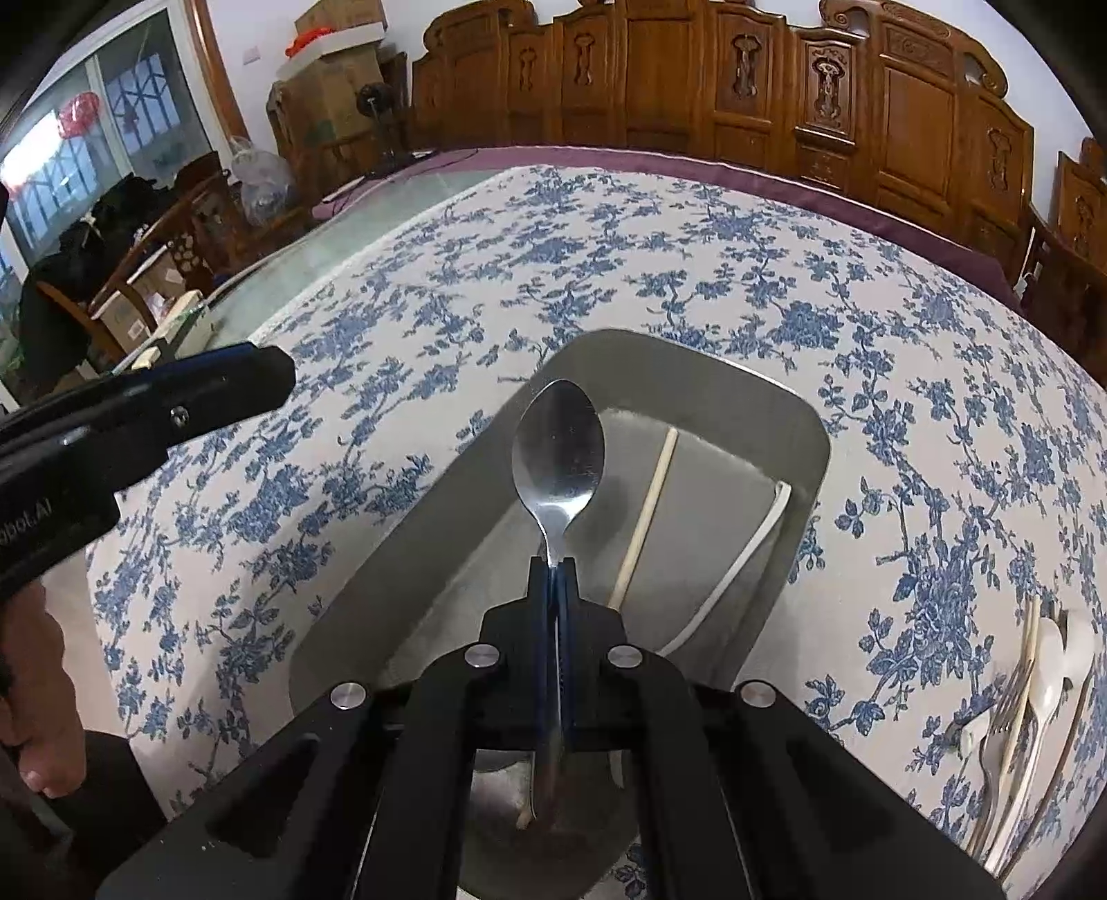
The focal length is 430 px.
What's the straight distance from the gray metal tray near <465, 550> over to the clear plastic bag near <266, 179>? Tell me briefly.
About 179.7 cm, straight-line.
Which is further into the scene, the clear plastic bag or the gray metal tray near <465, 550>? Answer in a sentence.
The clear plastic bag is more distant.
